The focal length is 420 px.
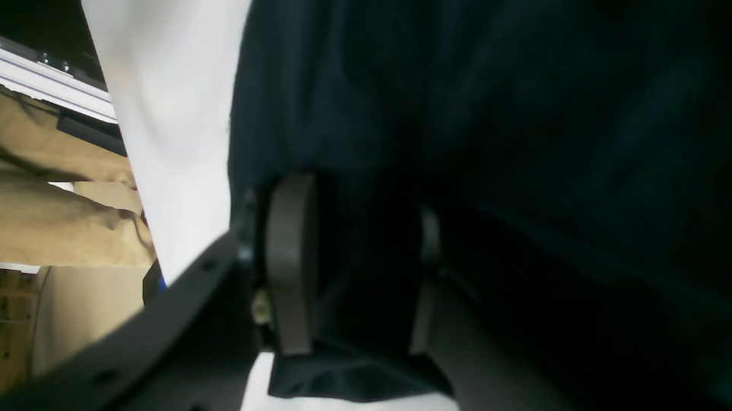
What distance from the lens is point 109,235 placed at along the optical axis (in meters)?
0.941

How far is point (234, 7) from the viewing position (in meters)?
0.248

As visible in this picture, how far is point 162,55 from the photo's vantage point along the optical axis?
0.296 m

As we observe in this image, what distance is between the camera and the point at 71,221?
879 mm

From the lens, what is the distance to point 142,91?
30.3cm

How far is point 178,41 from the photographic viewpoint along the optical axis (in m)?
0.286
